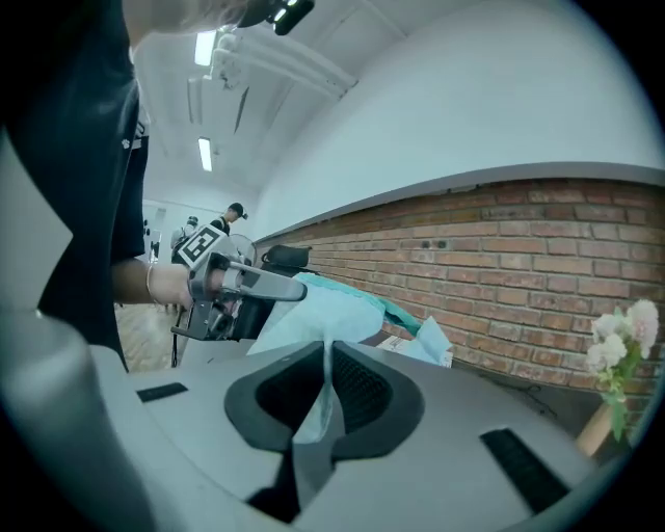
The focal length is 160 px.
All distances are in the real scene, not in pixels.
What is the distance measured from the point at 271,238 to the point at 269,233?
29.2cm

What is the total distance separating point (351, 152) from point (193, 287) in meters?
1.115

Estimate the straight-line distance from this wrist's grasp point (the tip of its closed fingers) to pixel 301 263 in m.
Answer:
0.902

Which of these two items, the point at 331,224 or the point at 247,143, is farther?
the point at 247,143

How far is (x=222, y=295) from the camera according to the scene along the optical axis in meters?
0.181

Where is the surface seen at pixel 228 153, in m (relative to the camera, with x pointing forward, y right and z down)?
(2.495, -2.169, -2.320)

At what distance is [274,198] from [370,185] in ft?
6.992

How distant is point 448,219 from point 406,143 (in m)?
0.396

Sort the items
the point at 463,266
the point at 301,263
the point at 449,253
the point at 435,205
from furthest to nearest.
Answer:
1. the point at 301,263
2. the point at 435,205
3. the point at 449,253
4. the point at 463,266

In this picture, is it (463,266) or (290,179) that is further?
(290,179)

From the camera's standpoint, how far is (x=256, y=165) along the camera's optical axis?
2.986 meters

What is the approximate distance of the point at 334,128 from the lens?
114.0 cm

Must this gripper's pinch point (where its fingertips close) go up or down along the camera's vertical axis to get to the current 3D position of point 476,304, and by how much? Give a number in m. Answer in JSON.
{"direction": "down", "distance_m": 0.091}

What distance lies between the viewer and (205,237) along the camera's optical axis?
0.192 m

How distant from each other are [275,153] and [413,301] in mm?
3415

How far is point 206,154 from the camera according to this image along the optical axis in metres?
2.027

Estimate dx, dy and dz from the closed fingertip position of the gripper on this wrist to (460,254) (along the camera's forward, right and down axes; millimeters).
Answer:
(402, 502, -95)

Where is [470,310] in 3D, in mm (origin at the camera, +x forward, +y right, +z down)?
(456, 504, 166)

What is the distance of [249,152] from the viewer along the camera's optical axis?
8.339ft

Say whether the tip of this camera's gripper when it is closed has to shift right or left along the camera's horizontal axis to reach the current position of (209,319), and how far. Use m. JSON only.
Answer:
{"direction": "left", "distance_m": 0.151}

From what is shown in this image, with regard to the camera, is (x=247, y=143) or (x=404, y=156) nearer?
(x=404, y=156)

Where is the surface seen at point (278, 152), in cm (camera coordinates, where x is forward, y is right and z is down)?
(257.8, -103.9, -218.7)

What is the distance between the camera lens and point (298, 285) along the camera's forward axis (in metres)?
0.182

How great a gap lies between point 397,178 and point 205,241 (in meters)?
0.732

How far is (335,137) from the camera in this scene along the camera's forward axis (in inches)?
43.32

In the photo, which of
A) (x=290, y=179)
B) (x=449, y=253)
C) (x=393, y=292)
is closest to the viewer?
(x=449, y=253)

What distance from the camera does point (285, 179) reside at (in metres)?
2.097
